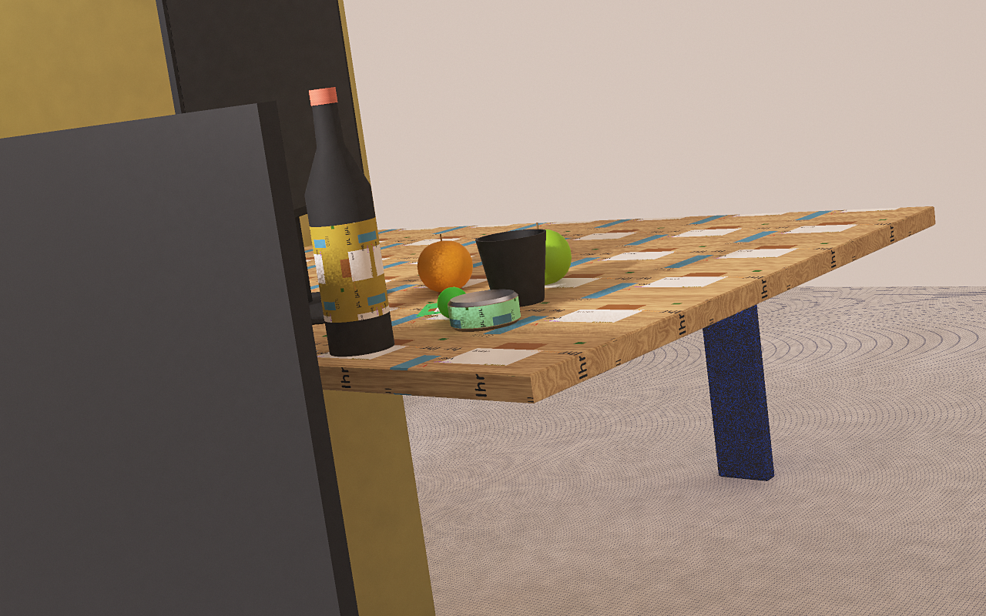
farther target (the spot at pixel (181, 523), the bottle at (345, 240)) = The bottle at (345, 240)
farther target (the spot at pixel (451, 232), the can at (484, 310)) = The spot at pixel (451, 232)
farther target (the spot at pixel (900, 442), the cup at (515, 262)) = The spot at pixel (900, 442)
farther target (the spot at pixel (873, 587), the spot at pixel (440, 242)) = The spot at pixel (873, 587)
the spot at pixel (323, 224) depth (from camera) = 1.51 meters
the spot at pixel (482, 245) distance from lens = 1.70 meters
